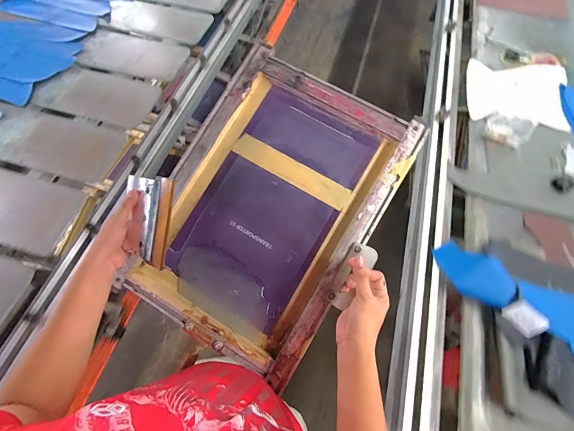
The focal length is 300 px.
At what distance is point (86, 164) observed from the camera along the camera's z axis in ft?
3.007

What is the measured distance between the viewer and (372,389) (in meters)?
0.381

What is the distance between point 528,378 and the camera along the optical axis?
63.0 cm

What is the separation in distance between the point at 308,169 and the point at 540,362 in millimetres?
644

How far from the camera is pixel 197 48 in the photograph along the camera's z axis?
43.46 inches

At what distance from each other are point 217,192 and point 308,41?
1982mm

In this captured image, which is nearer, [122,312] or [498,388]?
[498,388]

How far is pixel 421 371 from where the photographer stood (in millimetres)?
627

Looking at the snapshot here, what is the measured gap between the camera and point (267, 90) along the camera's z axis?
633mm

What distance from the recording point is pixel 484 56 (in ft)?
3.565

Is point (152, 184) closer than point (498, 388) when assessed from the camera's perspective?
Yes

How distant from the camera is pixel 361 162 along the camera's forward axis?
59.3cm

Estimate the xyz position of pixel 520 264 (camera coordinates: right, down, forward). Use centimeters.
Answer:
(58.4, 12.1, 73.9)

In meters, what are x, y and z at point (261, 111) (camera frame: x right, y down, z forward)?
(-0.054, -0.218, 0.621)

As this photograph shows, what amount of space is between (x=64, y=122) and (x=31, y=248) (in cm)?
42.5

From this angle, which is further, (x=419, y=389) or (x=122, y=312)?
(x=122, y=312)

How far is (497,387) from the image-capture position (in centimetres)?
62.9

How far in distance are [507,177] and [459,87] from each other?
1.180 ft

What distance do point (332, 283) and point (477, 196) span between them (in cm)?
57.4

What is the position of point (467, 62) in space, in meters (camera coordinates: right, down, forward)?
(0.658, -0.555, 1.077)

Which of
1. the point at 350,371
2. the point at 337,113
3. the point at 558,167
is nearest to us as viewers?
the point at 350,371

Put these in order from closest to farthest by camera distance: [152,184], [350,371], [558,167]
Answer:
[350,371] < [152,184] < [558,167]

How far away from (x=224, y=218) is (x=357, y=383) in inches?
14.57
